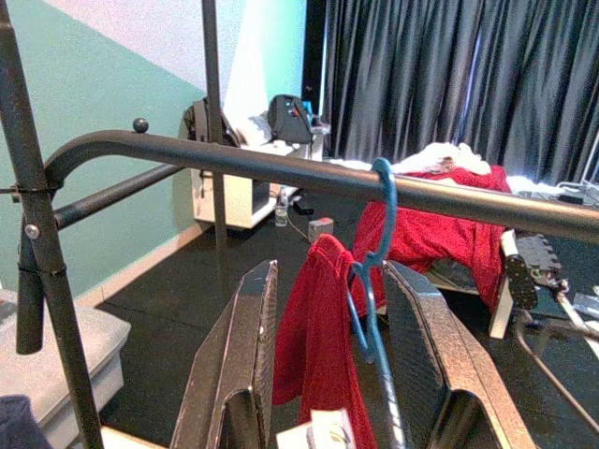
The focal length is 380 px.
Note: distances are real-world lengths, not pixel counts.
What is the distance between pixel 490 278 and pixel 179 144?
1.196 metres

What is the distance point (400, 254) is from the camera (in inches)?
50.90

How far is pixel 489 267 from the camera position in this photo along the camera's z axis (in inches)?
47.70

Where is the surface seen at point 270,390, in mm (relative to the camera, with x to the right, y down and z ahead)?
(-6, 34, 76)

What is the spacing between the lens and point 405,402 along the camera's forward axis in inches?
3.22

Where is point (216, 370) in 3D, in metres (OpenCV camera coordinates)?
(-0.015, 0.028, 0.069)

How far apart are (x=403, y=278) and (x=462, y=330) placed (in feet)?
0.075

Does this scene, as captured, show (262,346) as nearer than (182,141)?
Yes

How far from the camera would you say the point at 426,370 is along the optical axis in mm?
74

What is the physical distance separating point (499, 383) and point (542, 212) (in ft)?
0.626

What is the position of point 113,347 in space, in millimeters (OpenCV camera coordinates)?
(-473, 323, 954)

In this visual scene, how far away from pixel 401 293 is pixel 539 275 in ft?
4.460

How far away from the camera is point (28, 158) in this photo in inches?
11.52

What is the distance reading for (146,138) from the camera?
288 mm

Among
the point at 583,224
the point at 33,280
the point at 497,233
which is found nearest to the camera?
the point at 583,224

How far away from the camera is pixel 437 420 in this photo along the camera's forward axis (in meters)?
0.070

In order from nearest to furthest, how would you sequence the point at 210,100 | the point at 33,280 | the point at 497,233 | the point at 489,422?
the point at 489,422 → the point at 33,280 → the point at 210,100 → the point at 497,233

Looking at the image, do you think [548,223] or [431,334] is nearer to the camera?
[431,334]

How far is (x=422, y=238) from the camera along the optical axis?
50.97 inches

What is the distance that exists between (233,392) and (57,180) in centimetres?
32.9

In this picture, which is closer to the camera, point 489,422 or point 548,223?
point 489,422

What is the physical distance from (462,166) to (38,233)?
5.343 feet

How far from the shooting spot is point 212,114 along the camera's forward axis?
66.9 cm
